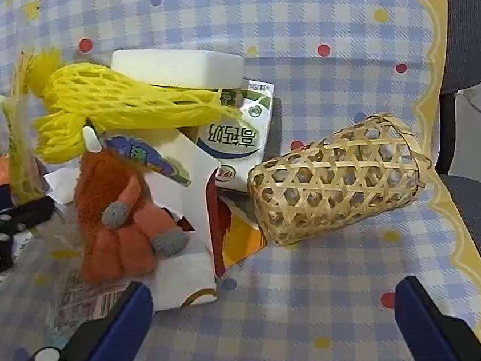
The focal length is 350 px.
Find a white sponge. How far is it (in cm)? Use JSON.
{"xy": [174, 66], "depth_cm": 23.9}
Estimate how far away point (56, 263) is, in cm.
26.9
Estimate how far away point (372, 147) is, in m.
0.268
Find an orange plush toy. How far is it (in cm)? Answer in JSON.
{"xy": [123, 214], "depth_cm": 26.1}
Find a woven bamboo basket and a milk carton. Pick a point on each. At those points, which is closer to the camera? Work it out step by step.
Woven bamboo basket: at (335, 181), depth ≈ 26.1 cm
Milk carton: at (237, 140), depth ≈ 31.9 cm
Depths: 26.1 < 31.9
Closer to the camera: woven bamboo basket
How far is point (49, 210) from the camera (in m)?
0.202
